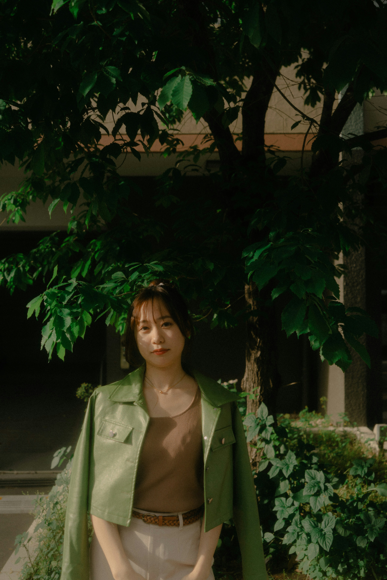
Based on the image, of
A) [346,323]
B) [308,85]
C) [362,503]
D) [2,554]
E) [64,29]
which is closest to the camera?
[346,323]

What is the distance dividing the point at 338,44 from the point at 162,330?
1.13 m

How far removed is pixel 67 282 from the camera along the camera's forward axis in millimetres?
1765

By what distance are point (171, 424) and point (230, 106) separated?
2.06 meters

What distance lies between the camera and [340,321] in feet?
5.06

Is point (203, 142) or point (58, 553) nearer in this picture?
point (58, 553)

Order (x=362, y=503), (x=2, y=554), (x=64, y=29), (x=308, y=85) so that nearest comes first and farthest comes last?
(x=64, y=29), (x=362, y=503), (x=2, y=554), (x=308, y=85)

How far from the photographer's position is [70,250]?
11.0 feet

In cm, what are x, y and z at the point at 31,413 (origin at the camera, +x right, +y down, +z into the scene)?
(-243, 186, 691)

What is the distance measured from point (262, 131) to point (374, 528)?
250cm

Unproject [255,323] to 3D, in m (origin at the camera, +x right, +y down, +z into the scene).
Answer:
(0.42, 0.23, 3.11)

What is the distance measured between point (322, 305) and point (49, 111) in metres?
1.40

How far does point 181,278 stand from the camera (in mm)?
2535

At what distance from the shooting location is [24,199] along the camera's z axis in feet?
11.7

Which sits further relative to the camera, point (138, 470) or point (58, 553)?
point (58, 553)

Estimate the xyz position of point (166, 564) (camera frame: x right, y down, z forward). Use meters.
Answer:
(-0.09, 0.90, 1.50)

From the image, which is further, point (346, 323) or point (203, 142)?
point (203, 142)

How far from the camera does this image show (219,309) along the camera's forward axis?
2.78 metres

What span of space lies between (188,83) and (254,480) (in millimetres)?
2219

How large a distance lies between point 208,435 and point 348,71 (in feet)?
4.14

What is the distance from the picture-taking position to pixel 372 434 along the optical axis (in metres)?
4.96

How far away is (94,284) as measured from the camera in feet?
9.17

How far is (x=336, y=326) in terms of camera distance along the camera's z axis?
1.52m
